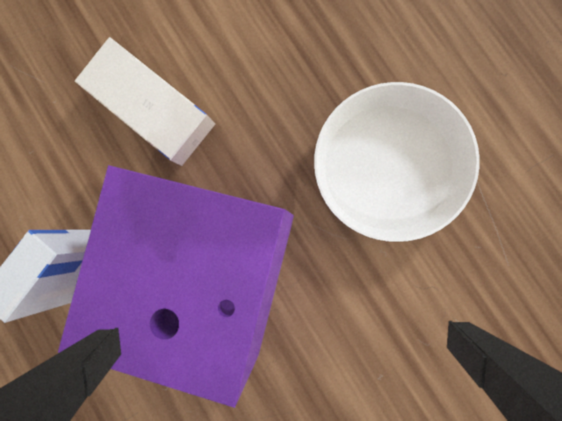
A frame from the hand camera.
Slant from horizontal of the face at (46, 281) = 90 degrees
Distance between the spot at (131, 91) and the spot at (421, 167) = 18.0 cm
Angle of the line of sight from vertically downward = 6 degrees
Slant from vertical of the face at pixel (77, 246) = 0 degrees
